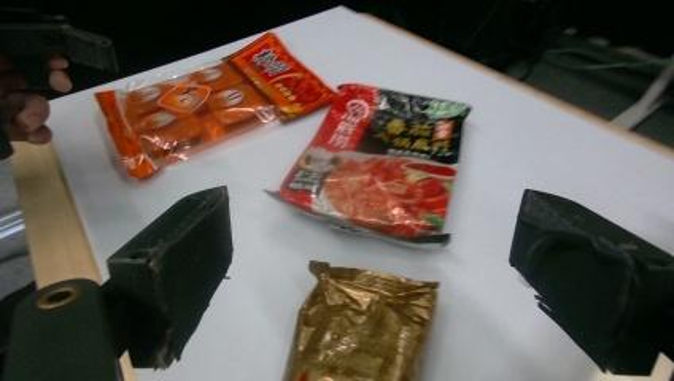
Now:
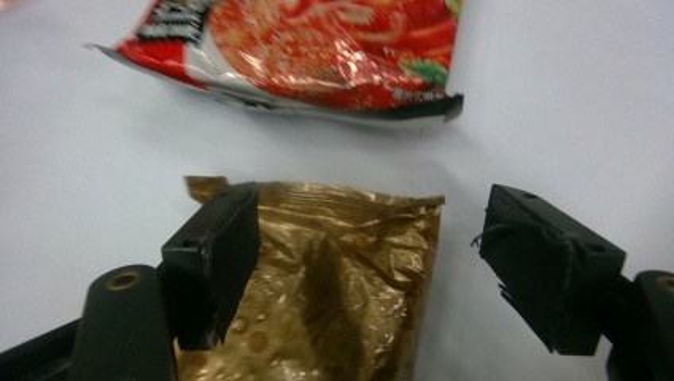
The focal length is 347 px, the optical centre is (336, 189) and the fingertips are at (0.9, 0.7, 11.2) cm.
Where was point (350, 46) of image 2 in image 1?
[395, 204]
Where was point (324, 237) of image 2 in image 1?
[378, 298]
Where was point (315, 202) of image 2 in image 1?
[373, 281]
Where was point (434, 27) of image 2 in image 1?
[437, 197]
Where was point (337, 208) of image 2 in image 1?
[384, 285]
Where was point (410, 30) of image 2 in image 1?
[425, 198]
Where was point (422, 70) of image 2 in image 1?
[430, 219]
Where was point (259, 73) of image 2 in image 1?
[349, 213]
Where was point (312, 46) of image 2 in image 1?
[376, 202]
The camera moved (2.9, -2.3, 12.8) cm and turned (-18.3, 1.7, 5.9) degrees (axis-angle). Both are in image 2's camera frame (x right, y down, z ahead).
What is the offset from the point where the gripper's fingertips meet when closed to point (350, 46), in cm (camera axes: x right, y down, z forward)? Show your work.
Match in image 1: (395, 204)
Lens distortion: small
With the camera's turn undone = (395, 204) rotated by (18.3, -1.7, -5.9) degrees = (382, 85)
Shift in y = 85 - 46 = 39 px
Pixels from centre = 85 - 189 = -104 px
Depth = (focal length * move down - pixels from centre * move ahead) / shift = (347 * (-2.3) - (-104) * 12.8) / 39 = (-798.1 - (-1331.2)) / 39 = 533.1 / 39 = 13.7 cm
Right of the camera = (x - centre x) * depth / focal length = (350 - 336) * 13.7 / 347 = 0.6 cm
Down from the camera = (y - centre y) * depth / focal length = (46 - 189) * 13.7 / 347 = -5.6 cm
From the fingertips = (right, down, depth) - fingertips = (0.6, -5.6, 13.7) - (0.9, 0.7, 11.2) = (-0.3, -6.3, 2.5) cm
Is that point where the fingertips would close? no
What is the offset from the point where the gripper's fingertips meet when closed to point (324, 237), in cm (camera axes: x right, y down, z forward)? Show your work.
Match in image 1: (378, 298)
Lens distortion: small
With the camera's turn undone = (378, 298) rotated by (18.3, -1.7, -5.9) degrees = (371, 180)
Shift in y = 180 - 237 = -57 px
Pixels from centre = 180 - 189 = -9 px
Depth = (focal length * move down - pixels from centre * move ahead) / shift = (347 * (-2.3) - (-9) * 12.8) / (-57) = (-798.1 - (-115.2)) / (-57) = -682.9 / (-57) = 12.0 cm
Right of the camera = (x - centre x) * depth / focal length = (324 - 336) * 12.0 / 347 = -0.4 cm
Down from the camera = (y - centre y) * depth / focal length = (237 - 189) * 12.0 / 347 = 1.7 cm
From the fingertips = (right, down, depth) - fingertips = (-0.4, 1.7, 12.0) - (0.9, 0.7, 11.2) = (-1.3, 1.0, 0.8) cm
Is that point where the fingertips would close? maybe
